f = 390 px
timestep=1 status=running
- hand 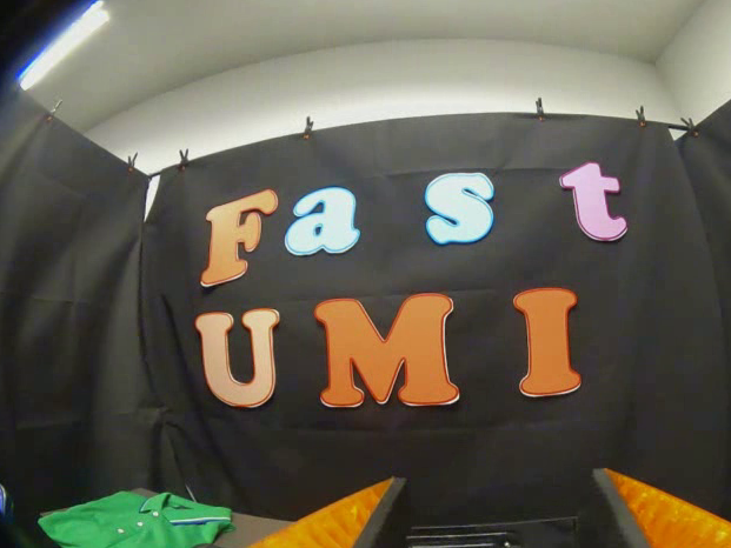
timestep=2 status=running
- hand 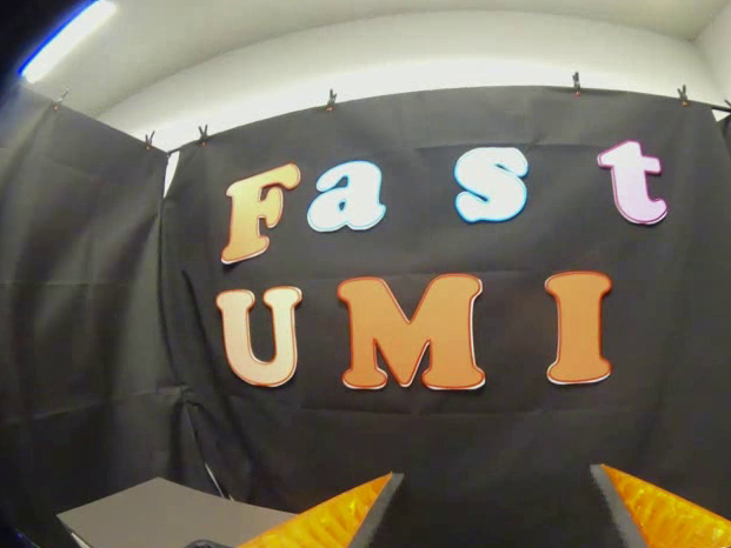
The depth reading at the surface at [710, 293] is 71.1 centimetres.
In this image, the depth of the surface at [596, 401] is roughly 77.8 centimetres.
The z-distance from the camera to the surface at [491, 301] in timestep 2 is 93.2 centimetres.
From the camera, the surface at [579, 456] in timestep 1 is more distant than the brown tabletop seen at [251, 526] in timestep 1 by 32.5 centimetres.
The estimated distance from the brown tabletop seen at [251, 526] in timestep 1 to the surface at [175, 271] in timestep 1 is 122.3 centimetres.
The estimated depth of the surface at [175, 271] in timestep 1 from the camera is 144.8 centimetres.
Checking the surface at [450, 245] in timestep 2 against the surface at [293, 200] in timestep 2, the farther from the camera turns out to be the surface at [293, 200] in timestep 2.
